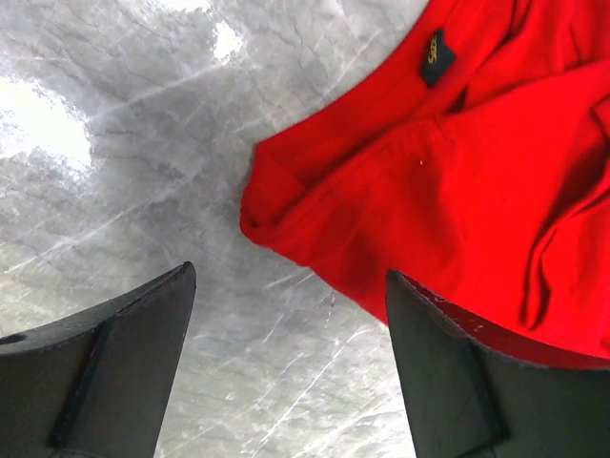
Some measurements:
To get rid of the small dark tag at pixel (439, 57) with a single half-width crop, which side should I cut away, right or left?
right
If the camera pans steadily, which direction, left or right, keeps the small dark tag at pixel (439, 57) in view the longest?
right
